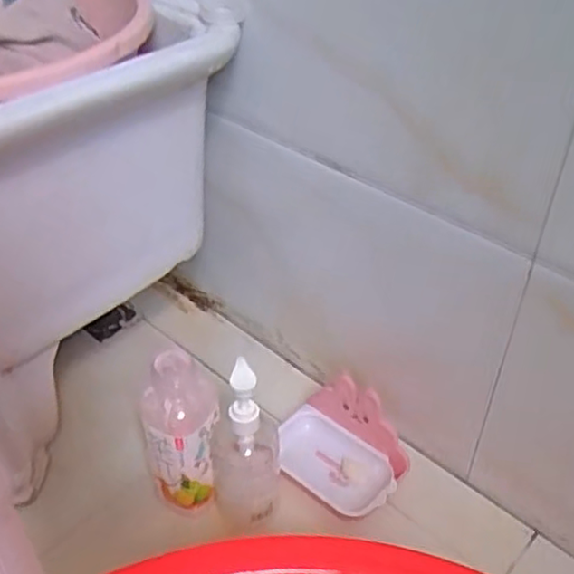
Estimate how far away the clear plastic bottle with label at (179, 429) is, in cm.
62.7
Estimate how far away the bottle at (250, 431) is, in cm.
61.8
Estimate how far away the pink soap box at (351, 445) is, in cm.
70.5
